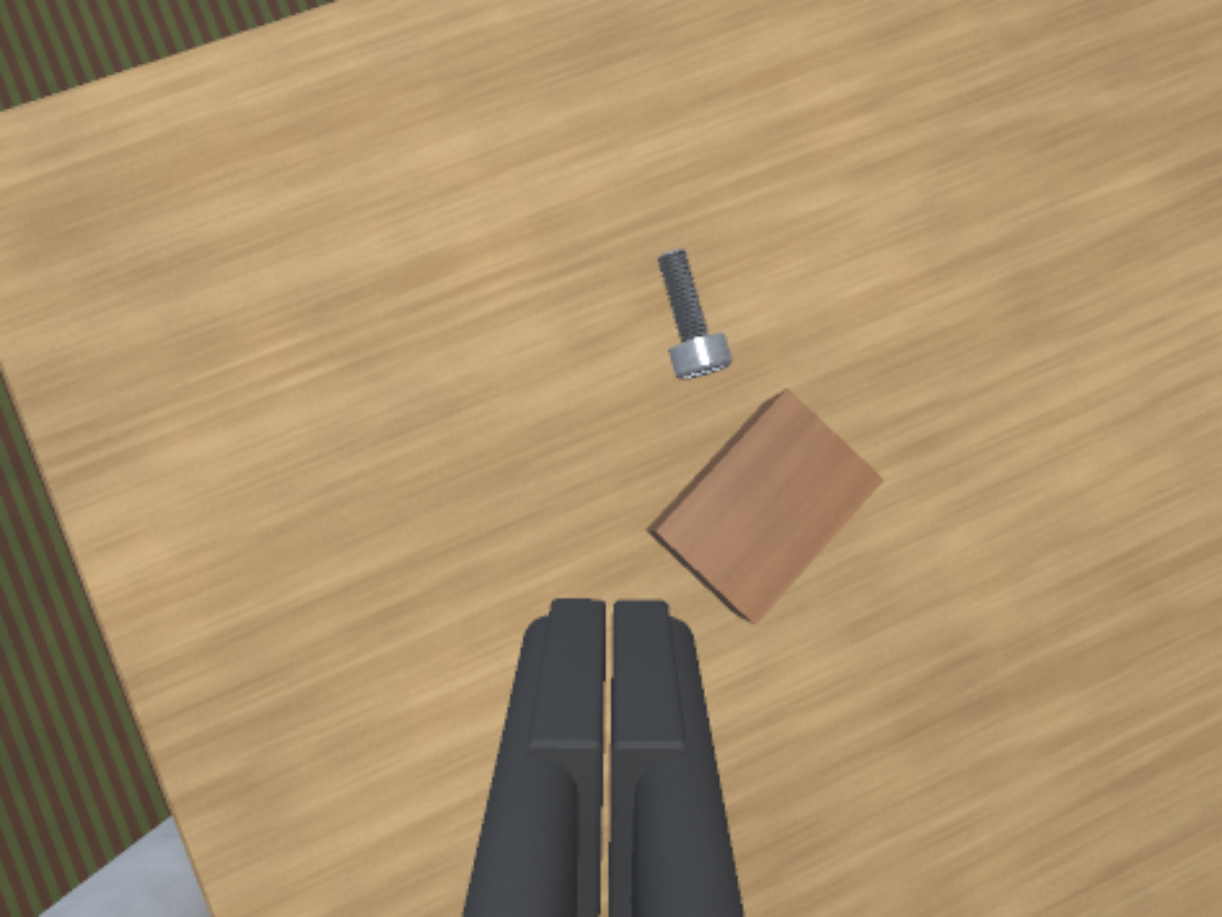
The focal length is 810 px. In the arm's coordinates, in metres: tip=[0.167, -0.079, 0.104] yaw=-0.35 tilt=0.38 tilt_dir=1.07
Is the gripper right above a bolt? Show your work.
Bolt: at (689, 322)
Where the gripper would land: (585, 600)
Gap right in the image ≈ 0.025 m
Gap up in the image ≈ 0.072 m
Image right, in the arm's axes = (cos(yaw), sin(yaw)) = (cos(-0.35), sin(-0.35)) = (0.939, -0.343)
Image up, in the arm's axes = (-sin(yaw), cos(yaw)) = (0.343, 0.939)
Move = gap right × image right + gap up × image up = 0.025 × (0.939, -0.343) + 0.072 × (0.343, 0.939) = (0.048, 0.059) m
Target = tip + move = (0.167, -0.079) + (0.048, 0.059) = (0.215, -0.020) m
Length of the move = √(0.048² + 0.059²) = 0.076 m
Lined up (within 0.02 m)? 0.076 ≥ 0.02, so no
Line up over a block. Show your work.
Block: at (765, 506)
Where the gripper would land: (585, 600)
Gap right in the image ≈ 0.042 m
Gap up in the image ≈ 0.025 m
Image right, in the arm's axes = (cos(yaw), sin(yaw)) = (cos(-0.35), sin(-0.35)) = (0.939, -0.343)
Image up, in the arm's axes = (-sin(yaw), cos(yaw)) = (0.343, 0.939)
Move = gap right × image right + gap up × image up = 0.042 × (0.939, -0.343) + 0.025 × (0.343, 0.939) = (0.048, 0.009) m
Target = tip + move = (0.167, -0.079) + (0.048, 0.009) = (0.215, -0.070) m
Length of the move = √(0.048² + 0.009²) = 0.049 m
Lined up before the move (within 0.02 m)? 0.049 ≥ 0.02, so no
